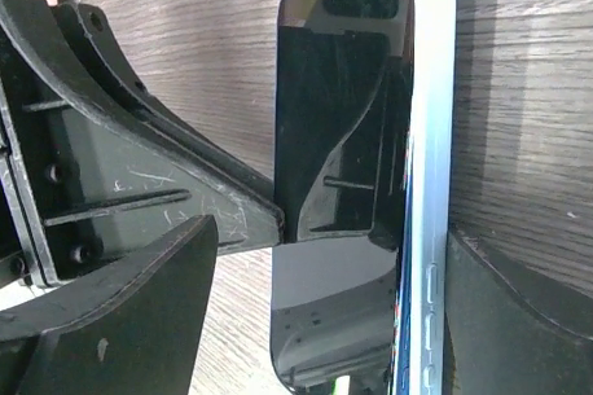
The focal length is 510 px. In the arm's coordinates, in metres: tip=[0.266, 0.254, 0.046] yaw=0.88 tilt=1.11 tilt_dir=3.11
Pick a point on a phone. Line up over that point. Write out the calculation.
Phone: pixel (351, 254)
Spot straight below the gripper: (341, 232)
Gap right in the picture ≈ 0.005 m
Gap up in the picture ≈ -0.006 m
Picture right, in the arm's axes = (cos(yaw), sin(yaw)) = (cos(0.88), sin(0.88)) = (0.637, 0.771)
Picture up, in the arm's axes = (-sin(yaw), cos(yaw)) = (-0.771, 0.637)
Move = gap right · picture right + gap up · picture up = 0.005 · (0.637, 0.771) + (-0.006) · (-0.771, 0.637) = (0.008, 0.000) m
New position = tip + move = (0.266, 0.254) + (0.008, 0.000) = (0.274, 0.254) m
Length of the move = √(0.008² + 0.000²) = 0.008 m
Lined up before moving (within 0.02 m)? 0.008 < 0.02, so yes
